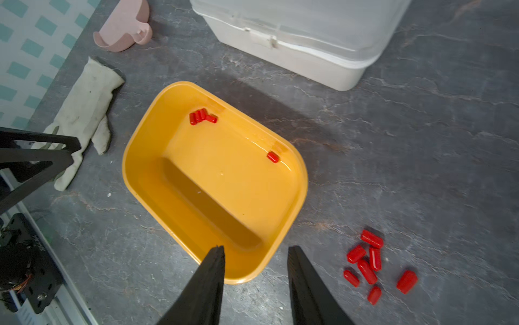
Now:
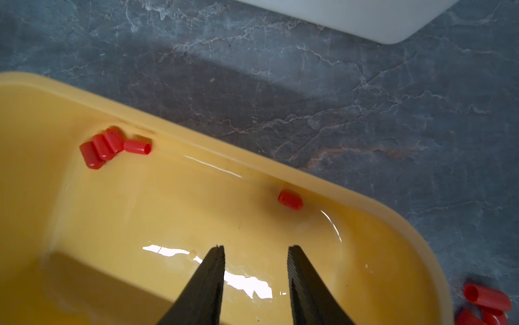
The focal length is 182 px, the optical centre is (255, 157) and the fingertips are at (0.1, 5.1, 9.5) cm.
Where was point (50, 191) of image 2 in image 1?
[174, 129]
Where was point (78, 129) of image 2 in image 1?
[191, 106]
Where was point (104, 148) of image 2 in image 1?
[198, 116]
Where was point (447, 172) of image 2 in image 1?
[364, 164]
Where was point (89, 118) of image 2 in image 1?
[197, 102]
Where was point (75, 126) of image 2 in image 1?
[191, 105]
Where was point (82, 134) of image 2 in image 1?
[191, 109]
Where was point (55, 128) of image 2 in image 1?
[185, 103]
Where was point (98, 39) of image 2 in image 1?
[207, 71]
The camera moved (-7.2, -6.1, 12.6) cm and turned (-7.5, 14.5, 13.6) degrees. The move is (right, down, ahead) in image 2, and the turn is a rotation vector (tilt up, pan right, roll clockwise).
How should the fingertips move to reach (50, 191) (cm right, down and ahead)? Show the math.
In image 1: (174, 129)
Lens distortion: small, but non-square pixels can throw off triangulation
Depth ≈ 13.2 cm
Right of the camera ≈ -14.9 cm
Down from the camera ≈ 2.3 cm
From the fingertips = (right, down, depth) − fingertips = (-14.9, 2.3, 13.2) − (0.1, 5.1, 9.5) = (-15.0, -2.8, 3.7) cm
Would the fingertips close on that exact spot? no
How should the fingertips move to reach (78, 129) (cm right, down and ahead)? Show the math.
In image 1: (191, 106)
Lens distortion: small, but non-square pixels can throw off triangulation
Depth ≈ 12.9 cm
Right of the camera ≈ -12.6 cm
Down from the camera ≈ -1.8 cm
From the fingertips = (right, down, depth) − fingertips = (-12.6, -1.8, 12.9) − (0.1, 5.1, 9.5) = (-12.7, -6.9, 3.4) cm
Would the fingertips close on that exact spot? no
